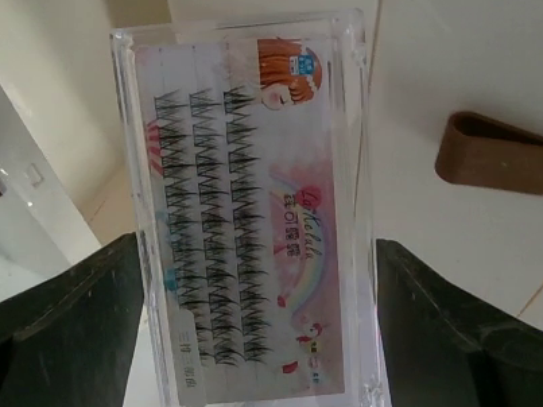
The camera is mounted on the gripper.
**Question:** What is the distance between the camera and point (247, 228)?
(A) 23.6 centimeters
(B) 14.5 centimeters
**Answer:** B

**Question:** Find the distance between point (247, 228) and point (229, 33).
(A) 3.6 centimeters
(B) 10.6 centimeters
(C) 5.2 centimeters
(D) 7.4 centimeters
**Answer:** C

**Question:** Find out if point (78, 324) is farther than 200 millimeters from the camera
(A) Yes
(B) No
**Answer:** B

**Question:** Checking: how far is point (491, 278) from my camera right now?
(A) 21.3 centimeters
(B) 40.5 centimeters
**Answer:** A

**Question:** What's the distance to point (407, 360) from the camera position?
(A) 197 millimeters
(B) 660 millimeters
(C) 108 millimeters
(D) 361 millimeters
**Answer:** C

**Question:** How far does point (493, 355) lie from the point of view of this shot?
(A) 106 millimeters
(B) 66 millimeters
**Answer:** B

